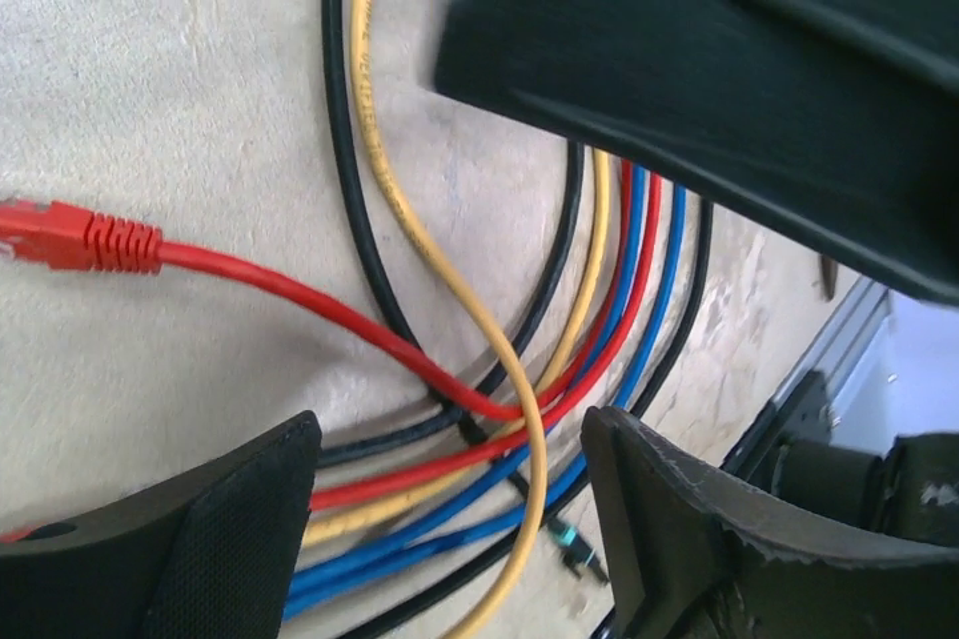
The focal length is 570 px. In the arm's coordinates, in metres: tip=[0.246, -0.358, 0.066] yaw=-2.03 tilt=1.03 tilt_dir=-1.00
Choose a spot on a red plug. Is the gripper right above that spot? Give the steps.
Red plug: pixel (61, 236)
Where the gripper would land: (359, 395)
Offset right in the picture: about -0.082 m
Offset up in the picture: about 0.043 m
Picture right, in the arm's axes = (cos(yaw), sin(yaw)) = (cos(-2.03), sin(-2.03)) = (-0.443, -0.896)
Picture up, in the arm's axes = (-sin(yaw), cos(yaw)) = (0.896, -0.443)
Move = offset right * picture right + offset up * picture up = -0.082 * (-0.443, -0.896) + 0.043 * (0.896, -0.443) = (0.075, 0.054) m
Goal = tip + move = (0.246, -0.358) + (0.075, 0.054) = (0.321, -0.304) m
Length of the move = sqrt(0.075^2 + 0.054^2) = 0.092 m
Lined up (within 0.02 m)? 0.092 >= 0.02, so no
